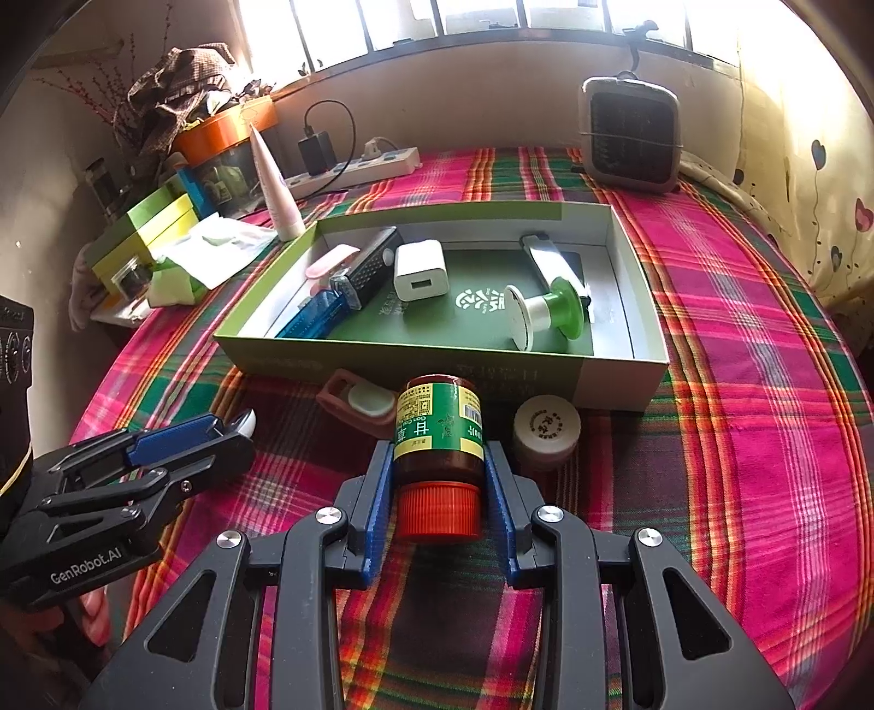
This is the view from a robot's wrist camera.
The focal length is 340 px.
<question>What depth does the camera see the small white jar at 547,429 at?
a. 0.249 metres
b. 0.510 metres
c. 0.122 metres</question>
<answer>c.</answer>
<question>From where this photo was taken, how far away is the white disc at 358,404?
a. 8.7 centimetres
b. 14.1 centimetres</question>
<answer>b.</answer>
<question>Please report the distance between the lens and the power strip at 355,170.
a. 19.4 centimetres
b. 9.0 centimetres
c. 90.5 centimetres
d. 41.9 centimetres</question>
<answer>d.</answer>
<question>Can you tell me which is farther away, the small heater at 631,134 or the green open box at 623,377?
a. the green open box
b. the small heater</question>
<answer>b.</answer>
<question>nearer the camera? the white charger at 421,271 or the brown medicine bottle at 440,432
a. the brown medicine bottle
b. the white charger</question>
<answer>a.</answer>
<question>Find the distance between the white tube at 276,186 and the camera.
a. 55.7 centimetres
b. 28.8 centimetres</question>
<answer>b.</answer>
